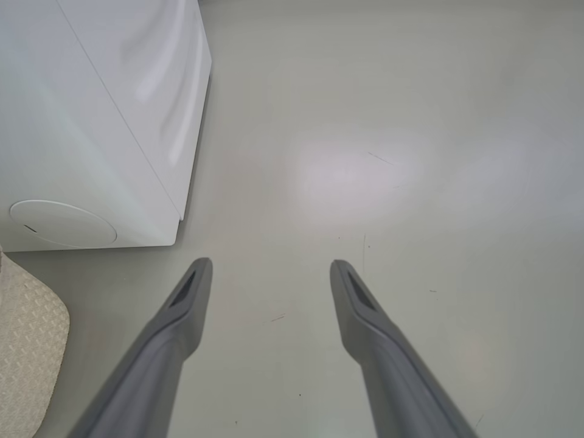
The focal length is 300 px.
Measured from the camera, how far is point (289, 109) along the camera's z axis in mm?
507

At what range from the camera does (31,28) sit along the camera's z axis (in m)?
0.151

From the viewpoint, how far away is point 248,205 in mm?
406

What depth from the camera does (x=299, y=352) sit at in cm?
30.4

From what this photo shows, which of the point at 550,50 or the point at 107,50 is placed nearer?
the point at 107,50

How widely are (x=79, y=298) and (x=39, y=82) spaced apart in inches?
10.86

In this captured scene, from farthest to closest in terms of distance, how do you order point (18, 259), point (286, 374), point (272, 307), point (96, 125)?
1. point (18, 259)
2. point (272, 307)
3. point (286, 374)
4. point (96, 125)

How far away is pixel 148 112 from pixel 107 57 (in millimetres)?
72

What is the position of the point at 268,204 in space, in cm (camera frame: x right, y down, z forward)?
(-3.1, -1.9, 40.5)

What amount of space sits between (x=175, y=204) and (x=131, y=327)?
15.3 centimetres

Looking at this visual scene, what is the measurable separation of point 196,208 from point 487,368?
36.8 cm

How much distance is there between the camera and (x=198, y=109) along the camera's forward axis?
18.06 inches

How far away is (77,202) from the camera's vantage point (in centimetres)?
27.5

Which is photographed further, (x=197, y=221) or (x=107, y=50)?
(x=197, y=221)

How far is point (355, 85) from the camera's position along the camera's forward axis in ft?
1.736

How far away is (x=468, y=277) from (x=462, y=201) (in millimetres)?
104

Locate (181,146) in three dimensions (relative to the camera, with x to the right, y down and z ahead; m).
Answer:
(-0.145, -0.095, 0.383)

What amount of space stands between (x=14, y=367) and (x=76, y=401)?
3.54 inches

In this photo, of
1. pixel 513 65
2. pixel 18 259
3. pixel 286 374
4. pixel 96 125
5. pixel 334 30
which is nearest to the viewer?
pixel 96 125

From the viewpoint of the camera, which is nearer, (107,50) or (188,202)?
(107,50)

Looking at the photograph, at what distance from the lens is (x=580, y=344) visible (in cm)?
29.4

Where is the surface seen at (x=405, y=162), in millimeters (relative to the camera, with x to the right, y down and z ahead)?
(157, -79, 432)

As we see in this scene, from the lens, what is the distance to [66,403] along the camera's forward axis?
0.283 metres
